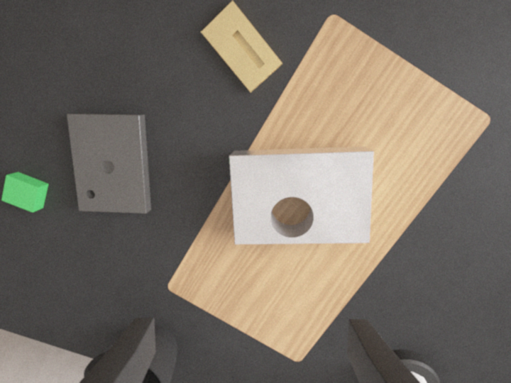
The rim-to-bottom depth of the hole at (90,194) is 0.9 cm.
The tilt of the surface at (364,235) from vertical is 90°.
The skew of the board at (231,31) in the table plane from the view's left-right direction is 49°.
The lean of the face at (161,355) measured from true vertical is 2°.
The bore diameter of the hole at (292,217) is 4.5 cm.
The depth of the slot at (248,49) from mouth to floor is 0.7 cm.
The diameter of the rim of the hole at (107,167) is 1.5 cm.
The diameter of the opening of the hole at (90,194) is 1.1 cm.
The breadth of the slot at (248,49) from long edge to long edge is 0.8 cm.
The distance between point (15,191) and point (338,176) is 36.7 cm.
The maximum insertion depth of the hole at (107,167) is 0.3 cm.
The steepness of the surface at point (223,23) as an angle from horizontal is 0°.
